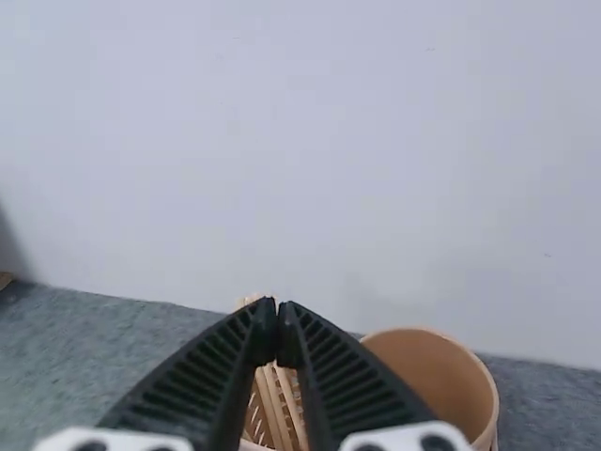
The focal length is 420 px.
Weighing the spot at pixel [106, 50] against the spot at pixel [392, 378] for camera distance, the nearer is the spot at pixel [392, 378].
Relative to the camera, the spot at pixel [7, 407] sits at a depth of 0.404 m.
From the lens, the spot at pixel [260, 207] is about 0.405 m away.
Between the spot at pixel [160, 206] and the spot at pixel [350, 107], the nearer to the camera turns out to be the spot at pixel [350, 107].
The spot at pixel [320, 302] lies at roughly 0.462 m from the camera.
